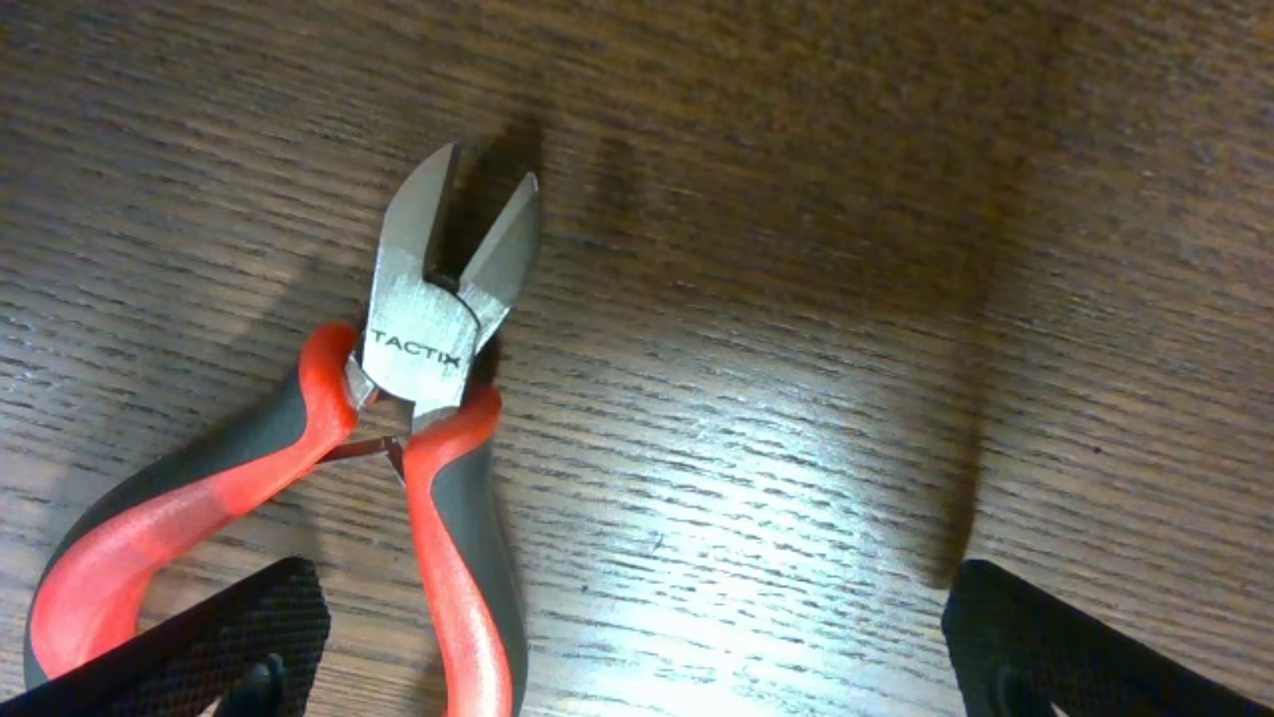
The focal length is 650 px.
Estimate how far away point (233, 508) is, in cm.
8.4
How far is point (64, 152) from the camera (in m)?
0.075
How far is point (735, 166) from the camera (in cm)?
7.5
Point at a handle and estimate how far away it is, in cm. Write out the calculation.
Position in the image: (462, 554)
Edges: (419, 560), (504, 550)
Size in the image = √((504 - 419)² + (560 - 550)²) = 86 px
Physical size ≈ 1.2 cm
Distance = focal length · physical size / size in the image = 650 · 1.2 / 86 = 9.1 cm
